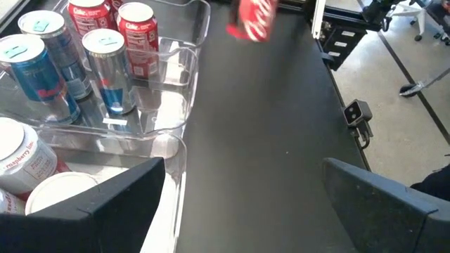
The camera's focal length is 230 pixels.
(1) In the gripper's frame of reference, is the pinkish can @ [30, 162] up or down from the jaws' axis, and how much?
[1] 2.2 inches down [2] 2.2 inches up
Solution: [1] 2.2 inches down
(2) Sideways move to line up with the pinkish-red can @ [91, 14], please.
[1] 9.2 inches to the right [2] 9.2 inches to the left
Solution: [2] 9.2 inches to the left
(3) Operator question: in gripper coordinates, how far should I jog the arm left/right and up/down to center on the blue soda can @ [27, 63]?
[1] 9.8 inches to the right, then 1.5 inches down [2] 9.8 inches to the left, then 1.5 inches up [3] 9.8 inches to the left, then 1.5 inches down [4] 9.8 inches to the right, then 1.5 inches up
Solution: [2] 9.8 inches to the left, then 1.5 inches up
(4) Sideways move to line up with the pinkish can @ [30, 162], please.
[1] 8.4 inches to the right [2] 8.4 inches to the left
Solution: [2] 8.4 inches to the left
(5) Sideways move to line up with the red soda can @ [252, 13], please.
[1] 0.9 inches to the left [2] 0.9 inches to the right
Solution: [2] 0.9 inches to the right
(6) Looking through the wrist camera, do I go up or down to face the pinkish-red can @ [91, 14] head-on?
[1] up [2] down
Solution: [1] up
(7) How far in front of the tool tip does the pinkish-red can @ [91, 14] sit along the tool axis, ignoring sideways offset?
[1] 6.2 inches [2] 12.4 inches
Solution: [2] 12.4 inches
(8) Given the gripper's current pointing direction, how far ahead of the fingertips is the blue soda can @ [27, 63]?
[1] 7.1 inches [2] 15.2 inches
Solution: [1] 7.1 inches
